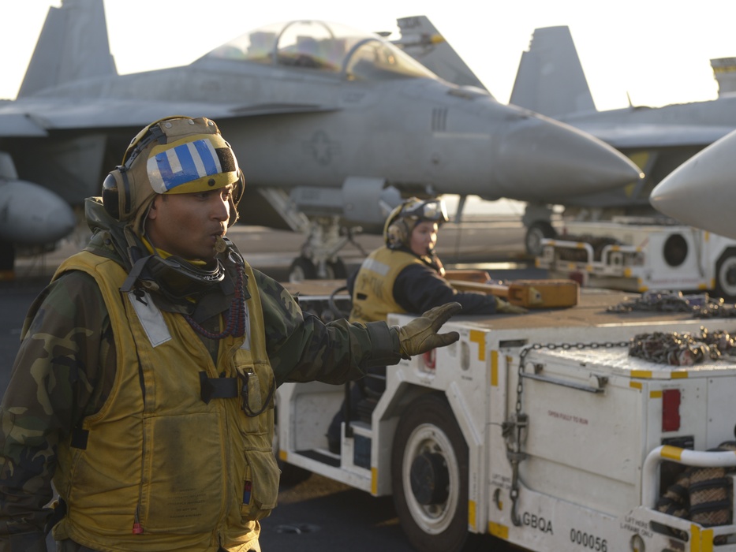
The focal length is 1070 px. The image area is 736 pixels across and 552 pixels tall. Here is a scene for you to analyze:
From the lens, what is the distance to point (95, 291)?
2.55 metres

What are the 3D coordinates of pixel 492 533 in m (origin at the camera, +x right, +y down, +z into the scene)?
(0.55, 1.14, 4.76)

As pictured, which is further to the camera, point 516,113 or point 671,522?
point 516,113

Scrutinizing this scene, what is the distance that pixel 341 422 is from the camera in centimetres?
605

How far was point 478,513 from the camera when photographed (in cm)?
477

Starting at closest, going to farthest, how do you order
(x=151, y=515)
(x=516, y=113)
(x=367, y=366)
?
(x=151, y=515) < (x=367, y=366) < (x=516, y=113)

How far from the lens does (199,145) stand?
107 inches

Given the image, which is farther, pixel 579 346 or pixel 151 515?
pixel 579 346

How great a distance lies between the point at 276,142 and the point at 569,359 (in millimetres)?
11053

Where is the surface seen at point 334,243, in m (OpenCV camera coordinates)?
(-0.46, -0.46, 15.07)

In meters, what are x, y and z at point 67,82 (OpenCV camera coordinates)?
(-6.13, -3.95, 21.88)

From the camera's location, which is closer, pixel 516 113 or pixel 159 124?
pixel 159 124

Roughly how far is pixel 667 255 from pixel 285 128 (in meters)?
5.45

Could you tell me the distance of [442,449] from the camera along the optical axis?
201 inches

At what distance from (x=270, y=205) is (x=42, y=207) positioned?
323cm

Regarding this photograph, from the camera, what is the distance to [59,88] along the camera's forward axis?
1951 cm

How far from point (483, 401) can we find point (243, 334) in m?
2.29

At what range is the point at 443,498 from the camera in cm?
512

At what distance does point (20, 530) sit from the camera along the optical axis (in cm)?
243

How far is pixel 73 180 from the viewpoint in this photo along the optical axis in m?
16.8

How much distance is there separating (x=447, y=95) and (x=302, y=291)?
7.19 metres

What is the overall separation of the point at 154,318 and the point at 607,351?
265 cm

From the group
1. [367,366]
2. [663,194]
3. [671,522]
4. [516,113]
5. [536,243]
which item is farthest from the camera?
[536,243]
